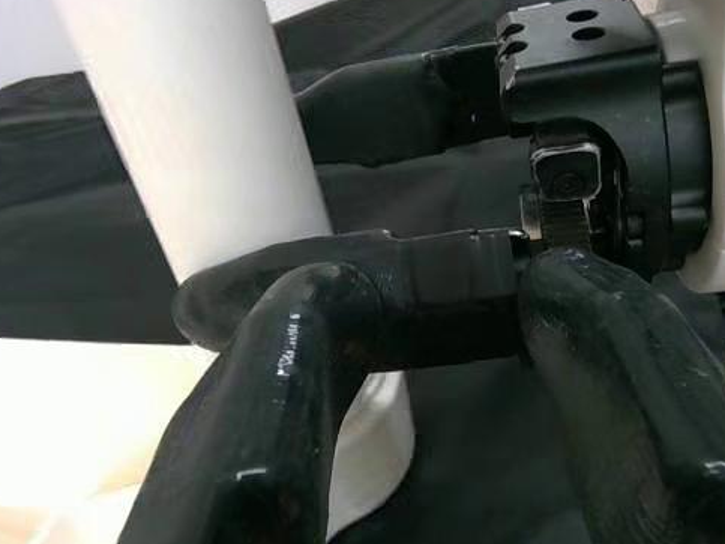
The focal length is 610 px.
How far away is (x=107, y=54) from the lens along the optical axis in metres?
0.115

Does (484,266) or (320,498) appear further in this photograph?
(484,266)

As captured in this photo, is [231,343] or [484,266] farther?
[484,266]

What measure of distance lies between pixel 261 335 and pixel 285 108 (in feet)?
0.225

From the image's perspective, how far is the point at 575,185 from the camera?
0.356ft

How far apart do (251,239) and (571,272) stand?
6.9 centimetres

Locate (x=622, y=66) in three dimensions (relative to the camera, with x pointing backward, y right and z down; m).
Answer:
(-0.102, 0.045, -0.035)

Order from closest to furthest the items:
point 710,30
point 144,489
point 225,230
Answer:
1. point 144,489
2. point 710,30
3. point 225,230

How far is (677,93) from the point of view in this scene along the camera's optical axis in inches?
4.01

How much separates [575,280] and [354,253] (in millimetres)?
46

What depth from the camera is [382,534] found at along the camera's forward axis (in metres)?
0.150

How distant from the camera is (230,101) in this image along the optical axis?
0.118 meters

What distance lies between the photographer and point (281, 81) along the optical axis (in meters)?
0.124

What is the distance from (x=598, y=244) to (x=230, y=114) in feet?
0.250

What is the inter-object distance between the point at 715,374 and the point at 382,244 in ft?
0.204

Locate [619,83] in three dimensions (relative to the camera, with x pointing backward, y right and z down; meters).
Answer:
(-0.103, 0.045, -0.033)

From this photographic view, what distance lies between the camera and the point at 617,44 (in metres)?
0.105

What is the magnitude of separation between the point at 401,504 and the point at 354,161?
8.7 centimetres

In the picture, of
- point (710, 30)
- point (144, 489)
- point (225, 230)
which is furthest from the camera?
point (225, 230)

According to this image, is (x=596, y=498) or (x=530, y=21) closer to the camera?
(x=596, y=498)

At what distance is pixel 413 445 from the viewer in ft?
0.535

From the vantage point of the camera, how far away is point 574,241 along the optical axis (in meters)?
0.112

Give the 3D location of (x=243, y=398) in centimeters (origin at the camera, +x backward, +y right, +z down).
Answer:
(-6.3, -1.2, 1.3)
